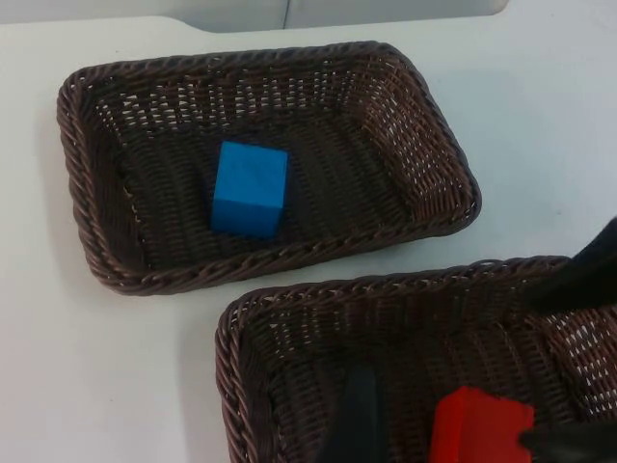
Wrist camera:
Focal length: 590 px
open gripper how much for the blue cube at (249,190) (cm)? 4.8 cm.
